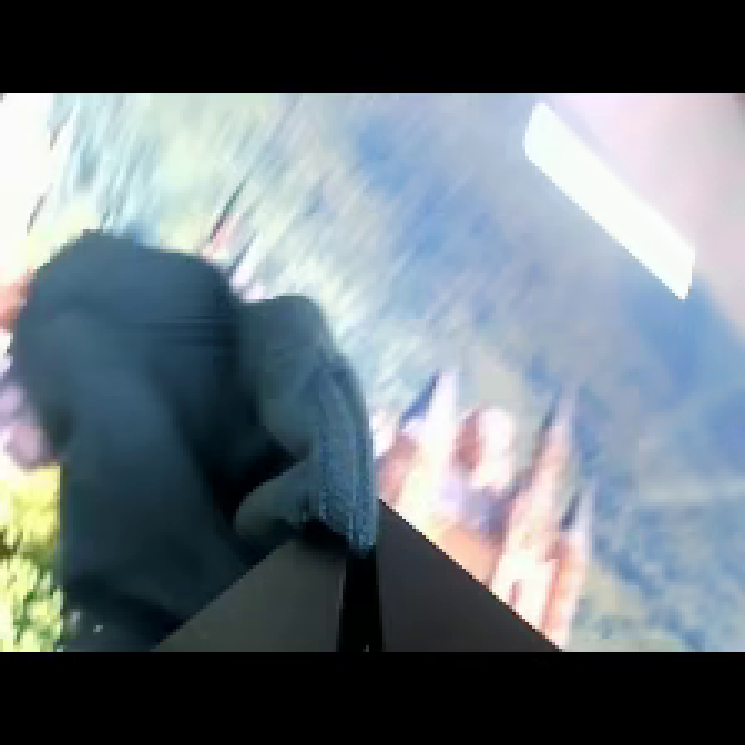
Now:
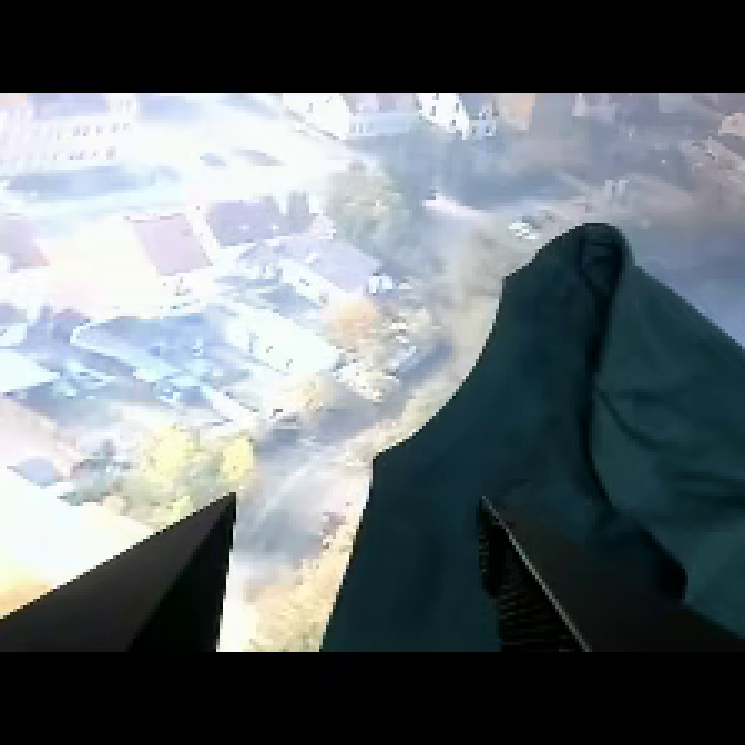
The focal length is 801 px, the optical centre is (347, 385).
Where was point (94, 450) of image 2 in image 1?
out of view
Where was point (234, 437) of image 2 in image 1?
out of view
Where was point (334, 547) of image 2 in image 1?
out of view
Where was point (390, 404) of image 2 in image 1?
out of view
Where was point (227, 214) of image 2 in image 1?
out of view
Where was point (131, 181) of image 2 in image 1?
out of view
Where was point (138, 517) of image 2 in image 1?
out of view
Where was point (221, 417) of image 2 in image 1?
out of view
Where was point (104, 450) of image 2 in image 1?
out of view
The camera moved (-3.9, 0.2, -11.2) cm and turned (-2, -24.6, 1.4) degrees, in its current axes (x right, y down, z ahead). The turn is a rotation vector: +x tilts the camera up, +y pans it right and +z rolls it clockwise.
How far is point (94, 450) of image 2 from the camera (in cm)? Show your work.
Match in image 1: out of view, so can't triangulate
Estimated depth ≈ 39.1 cm
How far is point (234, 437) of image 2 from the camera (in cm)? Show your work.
Match in image 1: out of view, so can't triangulate
Estimated depth ≈ 40.4 cm
